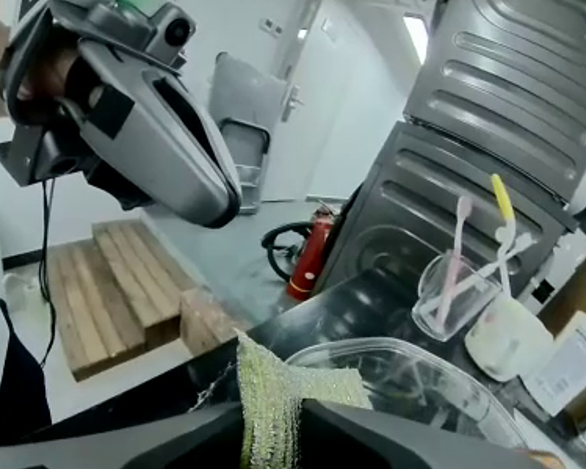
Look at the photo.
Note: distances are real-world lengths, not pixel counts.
The spot at x=506, y=301 and the spot at x=273, y=212 sit about 218.8 cm from each other.
A string stretched from the spot at x=298, y=414 to the spot at x=179, y=179 would measure 11.8 cm.
The estimated depth of the spot at x=273, y=212 from the camera is 235.4 cm.
From where the picture was taken, the spot at x=179, y=179 is about 9.6 cm away.
